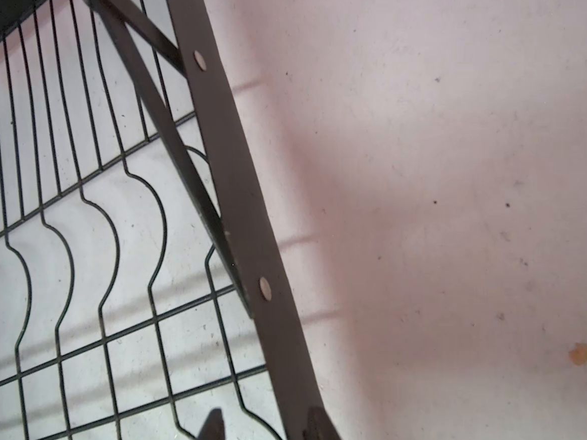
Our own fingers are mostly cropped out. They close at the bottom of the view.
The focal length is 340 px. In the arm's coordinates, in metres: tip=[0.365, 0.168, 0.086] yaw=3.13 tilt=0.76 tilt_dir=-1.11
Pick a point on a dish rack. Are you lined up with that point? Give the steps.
Dish rack: pixel (60, 356)
Going straight down, the gripper lands at: (316, 377)
Error right in the picture ≈ -0.147 m
Error up in the picture ≈ 0.003 m
Picture right, in the arm's axes = (cos(yaw), sin(yaw)) = (cos(3.13), sin(3.13)) = (-1.000, 0.012)
Picture up, in the arm's axes = (-sin(yaw), cos(yaw)) = (-0.012, -1.000)
Move = error right × picture right + error up × picture up = -0.147 × (-1.000, 0.012) + 0.003 × (-0.012, -1.000) = (0.147, -0.005) m
New position = tip + move = (0.365, 0.168) + (0.147, -0.005) = (0.512, 0.163) m
Length of the move = √(0.147² + (-0.005)²) = 0.147 m
Lined up (within 0.02 m)? 0.147 ≥ 0.02, so no
